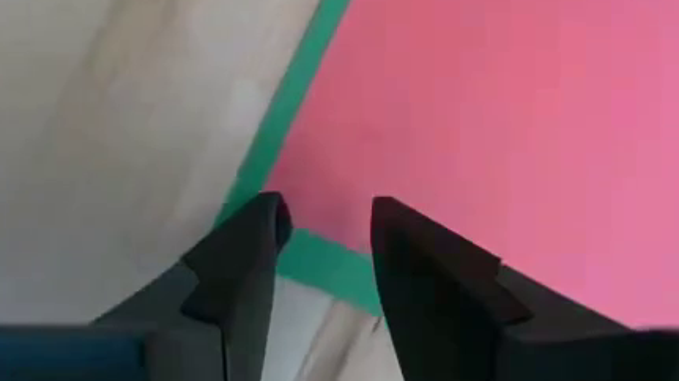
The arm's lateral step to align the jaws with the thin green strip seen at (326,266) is 0.1 cm left.
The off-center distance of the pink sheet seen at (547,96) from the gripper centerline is 5.7 cm right.
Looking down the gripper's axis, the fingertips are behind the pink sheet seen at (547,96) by 3.0 cm.
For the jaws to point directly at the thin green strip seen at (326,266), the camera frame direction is down.
